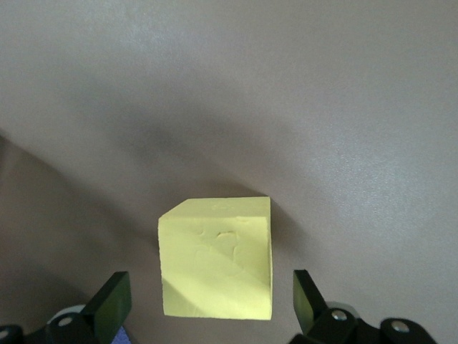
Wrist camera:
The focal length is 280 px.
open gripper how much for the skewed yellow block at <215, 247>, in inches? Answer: 2.5 in wide.
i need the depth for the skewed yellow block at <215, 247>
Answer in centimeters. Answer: Looks like 15.3 cm.
